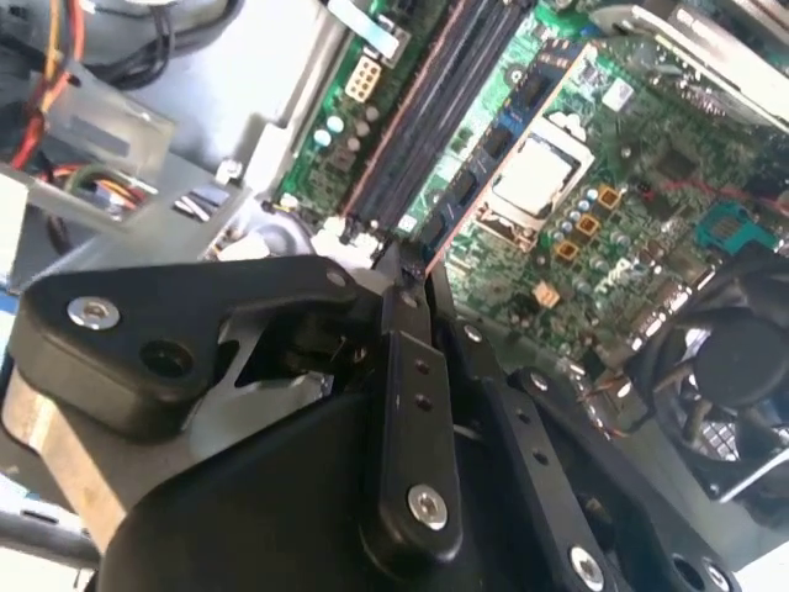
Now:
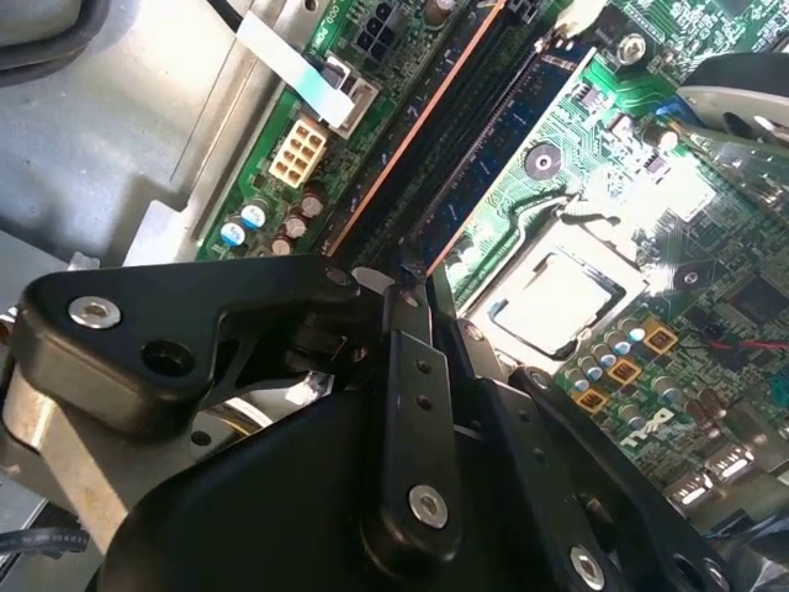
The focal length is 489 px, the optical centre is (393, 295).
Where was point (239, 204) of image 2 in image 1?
[323, 119]
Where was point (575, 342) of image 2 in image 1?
[550, 204]
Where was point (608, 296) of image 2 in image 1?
[569, 168]
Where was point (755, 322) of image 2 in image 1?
[675, 182]
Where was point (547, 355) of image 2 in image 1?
[533, 216]
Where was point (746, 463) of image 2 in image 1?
[687, 296]
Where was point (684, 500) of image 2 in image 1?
[647, 332]
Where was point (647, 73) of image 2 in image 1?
[576, 12]
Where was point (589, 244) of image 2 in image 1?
[553, 130]
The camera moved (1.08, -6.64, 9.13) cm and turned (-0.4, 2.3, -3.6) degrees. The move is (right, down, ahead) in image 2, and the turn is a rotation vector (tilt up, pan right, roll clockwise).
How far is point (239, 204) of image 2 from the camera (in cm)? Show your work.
Match in image 1: (323, 119)
Lens distortion: small
Corrected for the turn = (323, 119) rotated by (0.4, -2.3, 3.6) degrees = (314, 109)
Parallax in y = 109 - 204 = -95 px
Pixels from centre = 109 - 295 = -186 px
Depth = (focal length · move down - pixels from centre · move ahead) / parallax = (489 · (-6.64) - (-186) · 9.13) / (-95) = (-3246.96 - (-1698.18)) / (-95) = -1548.78 / (-95) = 16.3 cm
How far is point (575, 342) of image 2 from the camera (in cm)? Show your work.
Match in image 1: (550, 204)
Lens distortion: small
Corrected for the turn = (550, 204) rotated by (0.4, -2.3, 3.6) degrees = (534, 211)
Parallax in y = 211 - 342 = -131 px
Pixels from centre = 211 - 295 = -84 px
Depth = (focal length · move down - pixels from centre · move ahead) / parallax = (489 · (-6.64) - (-84) · 9.13) / (-131) = (-3246.96 - (-766.92)) / (-131) = -2480.04 / (-131) = 18.9 cm
